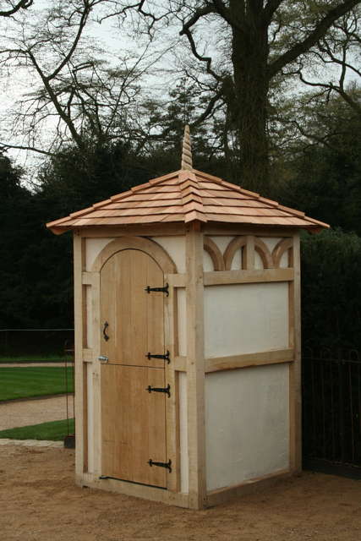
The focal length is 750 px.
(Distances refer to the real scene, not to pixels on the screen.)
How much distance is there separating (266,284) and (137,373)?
1.64m

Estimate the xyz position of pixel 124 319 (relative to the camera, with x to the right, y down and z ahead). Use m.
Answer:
(-0.57, 0.51, 7.68)

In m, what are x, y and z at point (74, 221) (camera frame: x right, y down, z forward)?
(-1.13, -0.52, 8.02)

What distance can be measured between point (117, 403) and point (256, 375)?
1463 millimetres

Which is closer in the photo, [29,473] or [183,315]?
[183,315]

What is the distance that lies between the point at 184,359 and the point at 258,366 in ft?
3.15

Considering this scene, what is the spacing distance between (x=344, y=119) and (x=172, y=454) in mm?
18759

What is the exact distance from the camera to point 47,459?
974 cm

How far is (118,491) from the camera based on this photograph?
7.82 meters

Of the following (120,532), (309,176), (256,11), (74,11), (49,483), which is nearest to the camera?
(120,532)

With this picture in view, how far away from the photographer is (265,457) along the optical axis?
7.89 meters

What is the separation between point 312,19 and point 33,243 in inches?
695

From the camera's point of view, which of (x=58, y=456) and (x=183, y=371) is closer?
(x=183, y=371)

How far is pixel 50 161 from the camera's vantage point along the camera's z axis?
79.5 ft

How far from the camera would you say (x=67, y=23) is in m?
22.0

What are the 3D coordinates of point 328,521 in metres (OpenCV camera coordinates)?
(1.34, 2.26, 6.79)

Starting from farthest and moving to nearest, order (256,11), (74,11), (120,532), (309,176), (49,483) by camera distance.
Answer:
(309,176)
(74,11)
(256,11)
(49,483)
(120,532)

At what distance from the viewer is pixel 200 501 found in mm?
7152

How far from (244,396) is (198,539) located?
1.72 m

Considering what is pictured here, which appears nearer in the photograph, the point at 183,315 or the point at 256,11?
the point at 183,315

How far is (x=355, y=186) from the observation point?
28859mm

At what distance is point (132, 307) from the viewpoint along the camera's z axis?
761 centimetres

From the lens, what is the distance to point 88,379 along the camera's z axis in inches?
320
